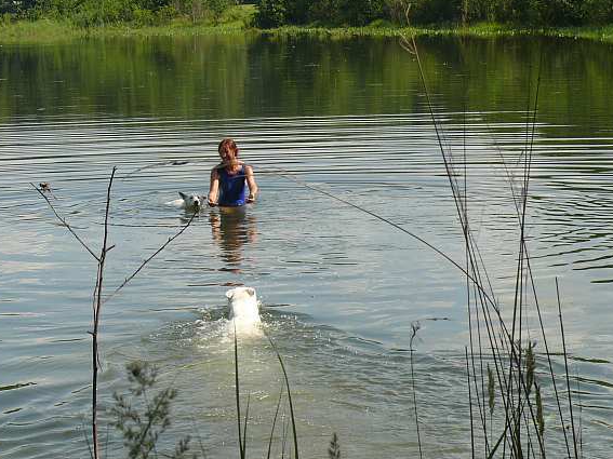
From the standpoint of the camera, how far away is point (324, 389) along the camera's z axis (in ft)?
21.1

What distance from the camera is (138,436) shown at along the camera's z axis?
119 inches

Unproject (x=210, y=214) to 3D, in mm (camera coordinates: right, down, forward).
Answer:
(-1163, -183, 12975)

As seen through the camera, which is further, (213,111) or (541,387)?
(213,111)

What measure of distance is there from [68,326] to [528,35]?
162ft

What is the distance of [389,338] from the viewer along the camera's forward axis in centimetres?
769

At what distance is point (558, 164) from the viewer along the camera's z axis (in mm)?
15014

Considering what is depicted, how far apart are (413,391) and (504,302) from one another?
305 centimetres

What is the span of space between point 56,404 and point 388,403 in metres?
2.03

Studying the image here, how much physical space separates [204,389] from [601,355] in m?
2.69

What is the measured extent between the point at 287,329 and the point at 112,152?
1075 cm

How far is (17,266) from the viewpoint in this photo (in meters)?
10.4

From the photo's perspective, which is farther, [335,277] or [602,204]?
[602,204]

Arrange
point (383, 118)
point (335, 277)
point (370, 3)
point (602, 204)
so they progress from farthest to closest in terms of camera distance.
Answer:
point (370, 3) → point (383, 118) → point (602, 204) → point (335, 277)

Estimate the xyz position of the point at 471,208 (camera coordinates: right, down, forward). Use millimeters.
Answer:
(1890, -235, 12319)

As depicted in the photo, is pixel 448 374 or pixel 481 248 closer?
pixel 448 374

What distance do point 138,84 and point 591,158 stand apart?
19.2 metres

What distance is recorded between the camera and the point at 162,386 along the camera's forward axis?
6561 millimetres

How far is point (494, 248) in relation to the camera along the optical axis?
10.5 m

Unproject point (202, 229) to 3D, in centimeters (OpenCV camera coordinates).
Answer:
(-118, 0, 1217)

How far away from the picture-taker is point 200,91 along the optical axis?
2935 cm

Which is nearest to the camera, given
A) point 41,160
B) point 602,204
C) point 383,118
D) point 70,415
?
point 70,415

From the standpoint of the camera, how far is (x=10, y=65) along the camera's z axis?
44.8 m
